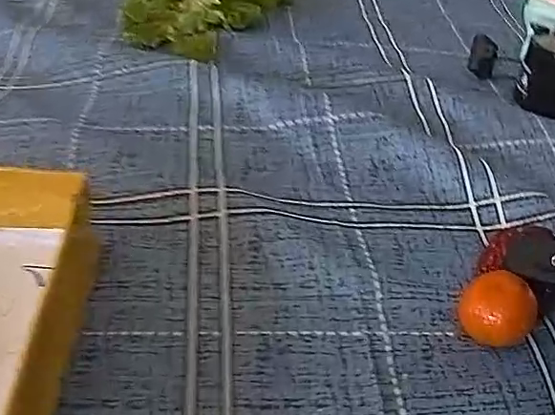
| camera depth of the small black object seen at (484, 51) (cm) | 43 |
